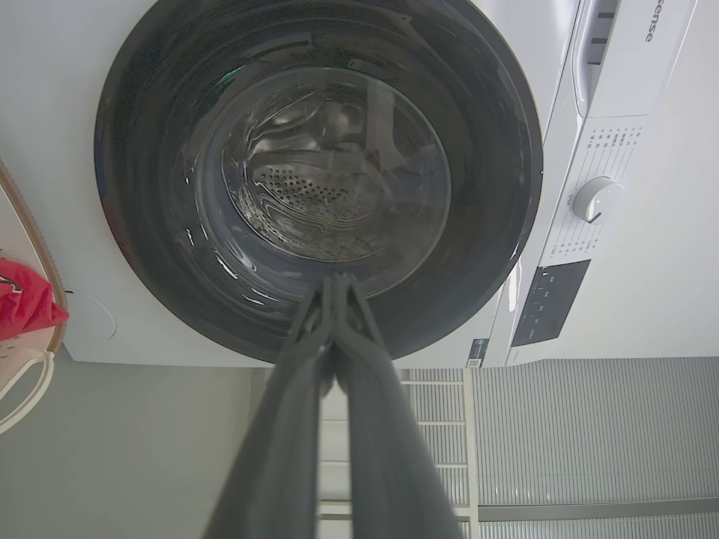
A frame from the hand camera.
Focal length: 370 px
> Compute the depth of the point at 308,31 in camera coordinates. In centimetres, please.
33.5
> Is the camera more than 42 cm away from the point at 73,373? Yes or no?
yes
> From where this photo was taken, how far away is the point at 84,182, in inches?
17.0
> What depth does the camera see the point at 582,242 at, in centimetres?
51.0
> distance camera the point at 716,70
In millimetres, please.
391
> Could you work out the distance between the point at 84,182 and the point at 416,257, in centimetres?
42.7
